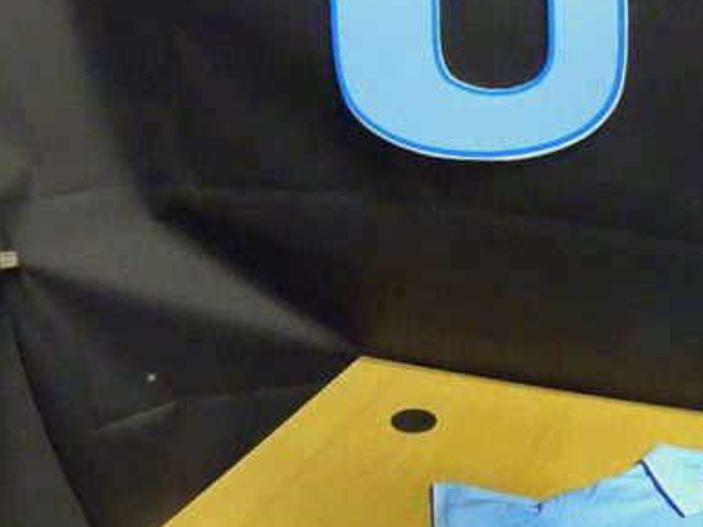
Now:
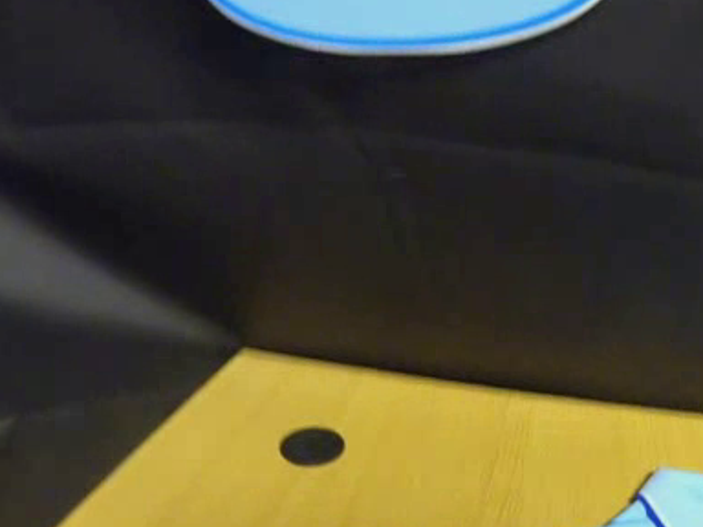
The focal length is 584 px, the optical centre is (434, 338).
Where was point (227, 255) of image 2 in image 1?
[359, 285]
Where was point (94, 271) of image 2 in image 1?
[255, 293]
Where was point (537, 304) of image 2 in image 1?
[572, 324]
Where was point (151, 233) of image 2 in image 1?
[303, 268]
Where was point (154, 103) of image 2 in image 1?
[311, 180]
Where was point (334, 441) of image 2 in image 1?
[429, 418]
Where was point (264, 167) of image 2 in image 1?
[388, 228]
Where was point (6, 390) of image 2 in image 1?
[174, 380]
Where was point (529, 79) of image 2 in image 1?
[560, 175]
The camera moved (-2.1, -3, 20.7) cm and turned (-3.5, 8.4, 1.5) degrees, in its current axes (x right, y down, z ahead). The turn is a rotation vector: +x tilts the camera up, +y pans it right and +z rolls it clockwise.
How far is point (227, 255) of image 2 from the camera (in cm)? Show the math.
Match in image 1: (359, 285)
Lens distortion: too large to triangulate
Depth by eye ≈ 45.5 cm
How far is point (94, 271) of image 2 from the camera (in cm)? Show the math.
Match in image 1: (255, 293)
Lens distortion: too large to triangulate
Depth by eye ≈ 47.8 cm
